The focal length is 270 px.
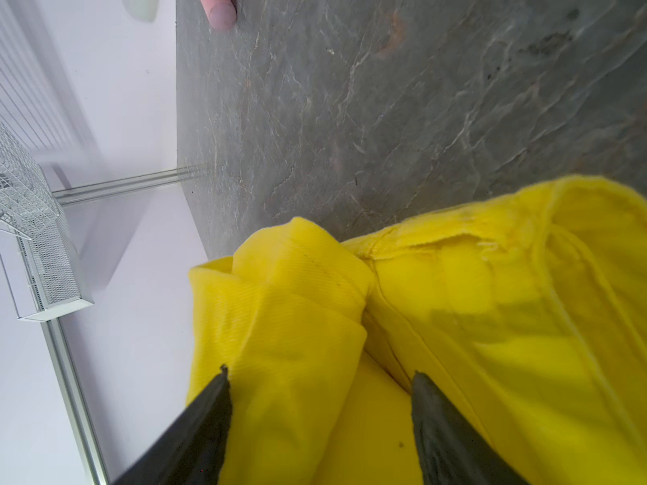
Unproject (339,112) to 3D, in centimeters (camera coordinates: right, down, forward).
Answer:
(1.0, -7.8, 17.3)

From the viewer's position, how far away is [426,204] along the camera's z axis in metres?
0.144

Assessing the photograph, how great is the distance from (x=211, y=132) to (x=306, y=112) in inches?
9.46

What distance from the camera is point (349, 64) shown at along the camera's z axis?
15.5cm

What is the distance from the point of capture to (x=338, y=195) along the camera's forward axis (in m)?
0.198

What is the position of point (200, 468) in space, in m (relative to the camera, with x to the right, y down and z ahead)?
(-0.036, 0.061, 0.079)

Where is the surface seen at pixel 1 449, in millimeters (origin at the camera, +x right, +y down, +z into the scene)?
(-732, 439, 606)

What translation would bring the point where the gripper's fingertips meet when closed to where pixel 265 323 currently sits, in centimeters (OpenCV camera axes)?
(-2.0, -2.1, 0.5)

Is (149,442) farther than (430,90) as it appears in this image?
Yes

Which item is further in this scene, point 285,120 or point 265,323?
point 285,120

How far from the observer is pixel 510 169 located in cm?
11.0

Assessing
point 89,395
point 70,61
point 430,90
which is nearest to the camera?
point 430,90

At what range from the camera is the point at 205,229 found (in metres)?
0.603

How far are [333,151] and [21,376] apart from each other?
0.924m

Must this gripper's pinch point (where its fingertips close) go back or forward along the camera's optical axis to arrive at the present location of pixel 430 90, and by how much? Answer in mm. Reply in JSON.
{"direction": "forward", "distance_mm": 28}

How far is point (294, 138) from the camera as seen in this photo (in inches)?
8.68

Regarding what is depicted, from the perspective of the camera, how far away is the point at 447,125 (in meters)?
0.124

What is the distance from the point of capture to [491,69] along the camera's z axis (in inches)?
4.10

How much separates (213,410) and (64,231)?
0.816 m

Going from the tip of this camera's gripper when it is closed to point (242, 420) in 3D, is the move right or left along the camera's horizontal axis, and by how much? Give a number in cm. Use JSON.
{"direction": "left", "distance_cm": 2.6}

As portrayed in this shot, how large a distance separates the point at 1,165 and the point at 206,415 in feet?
1.978

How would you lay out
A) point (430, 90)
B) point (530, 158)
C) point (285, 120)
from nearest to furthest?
1. point (530, 158)
2. point (430, 90)
3. point (285, 120)

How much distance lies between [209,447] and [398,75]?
162 millimetres

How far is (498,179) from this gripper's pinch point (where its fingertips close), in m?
0.106

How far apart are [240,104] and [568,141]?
0.274 metres

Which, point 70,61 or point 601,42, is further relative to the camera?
point 70,61

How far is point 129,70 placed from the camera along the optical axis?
1.569 ft
